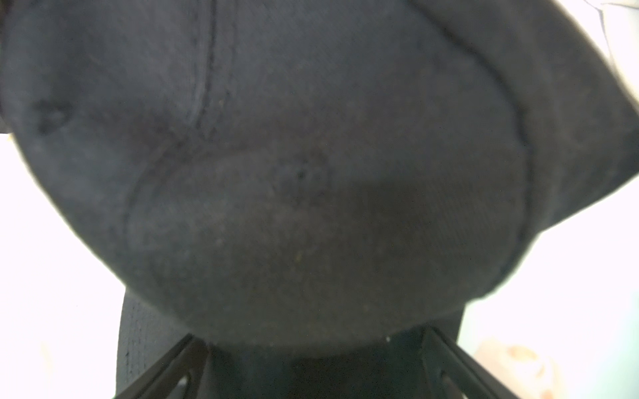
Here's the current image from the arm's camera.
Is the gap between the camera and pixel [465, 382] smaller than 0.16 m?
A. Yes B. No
A
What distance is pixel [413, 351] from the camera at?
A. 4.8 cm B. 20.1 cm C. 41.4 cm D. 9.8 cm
D
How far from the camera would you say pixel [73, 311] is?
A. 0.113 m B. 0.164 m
B
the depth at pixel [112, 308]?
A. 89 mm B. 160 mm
B
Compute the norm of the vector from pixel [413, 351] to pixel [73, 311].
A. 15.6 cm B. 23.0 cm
B
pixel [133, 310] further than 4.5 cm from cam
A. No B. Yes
B
